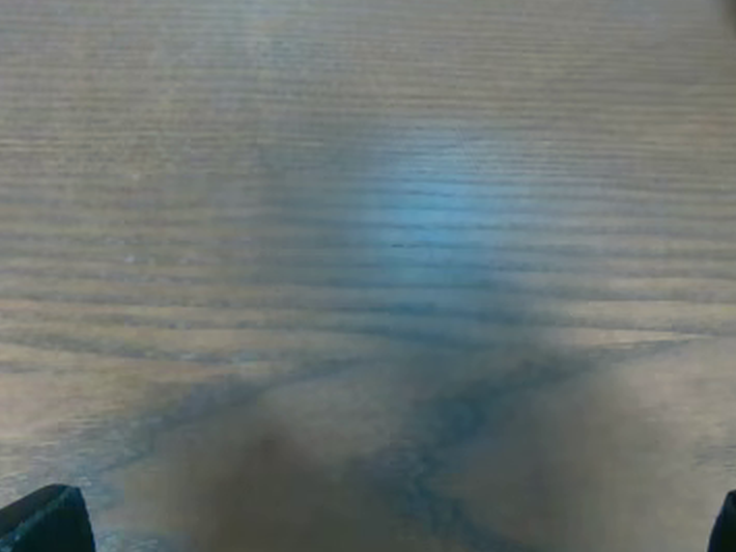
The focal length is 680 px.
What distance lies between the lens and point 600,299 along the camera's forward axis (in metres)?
0.212

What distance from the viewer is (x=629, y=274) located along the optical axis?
0.217 meters

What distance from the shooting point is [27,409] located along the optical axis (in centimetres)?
18.8

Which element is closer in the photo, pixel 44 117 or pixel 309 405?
pixel 309 405

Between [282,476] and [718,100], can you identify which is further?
[718,100]

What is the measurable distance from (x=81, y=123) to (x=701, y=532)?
232 mm

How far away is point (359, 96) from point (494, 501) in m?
0.146

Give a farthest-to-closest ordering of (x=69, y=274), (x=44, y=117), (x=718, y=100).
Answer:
(x=718, y=100) → (x=44, y=117) → (x=69, y=274)

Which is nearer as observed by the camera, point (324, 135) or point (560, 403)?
point (560, 403)

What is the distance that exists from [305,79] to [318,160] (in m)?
0.036

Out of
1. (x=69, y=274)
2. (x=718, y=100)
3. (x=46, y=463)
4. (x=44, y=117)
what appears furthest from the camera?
(x=718, y=100)

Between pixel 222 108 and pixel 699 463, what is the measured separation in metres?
0.192

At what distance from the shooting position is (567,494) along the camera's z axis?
18.5 cm

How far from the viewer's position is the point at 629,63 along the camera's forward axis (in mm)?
260

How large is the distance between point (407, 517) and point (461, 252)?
0.276ft

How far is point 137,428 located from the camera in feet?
0.615

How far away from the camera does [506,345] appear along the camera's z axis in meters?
0.204

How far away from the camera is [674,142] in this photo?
0.798 ft

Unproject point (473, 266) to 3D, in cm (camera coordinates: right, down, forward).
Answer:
(3.4, -0.3, 21.6)

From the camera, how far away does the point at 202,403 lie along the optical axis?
0.628 feet

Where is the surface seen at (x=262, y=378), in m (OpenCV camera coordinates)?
(-0.030, 0.030, 0.196)

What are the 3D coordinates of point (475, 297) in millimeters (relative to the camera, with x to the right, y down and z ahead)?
(34, 7, 210)

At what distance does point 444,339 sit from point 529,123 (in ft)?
0.302
